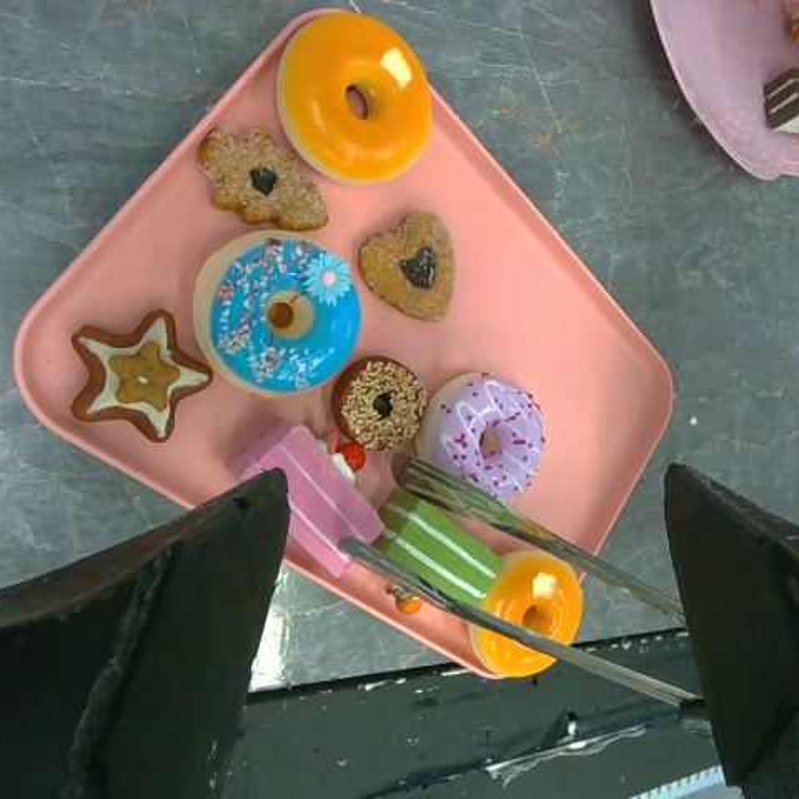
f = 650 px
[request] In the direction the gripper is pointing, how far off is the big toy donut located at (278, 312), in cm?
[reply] 13.0 cm
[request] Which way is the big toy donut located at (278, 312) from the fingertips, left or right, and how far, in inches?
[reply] left by 3.4 in
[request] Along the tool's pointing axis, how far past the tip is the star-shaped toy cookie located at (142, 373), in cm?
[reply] 8.8 cm
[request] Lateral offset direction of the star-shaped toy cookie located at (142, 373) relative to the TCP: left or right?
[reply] left
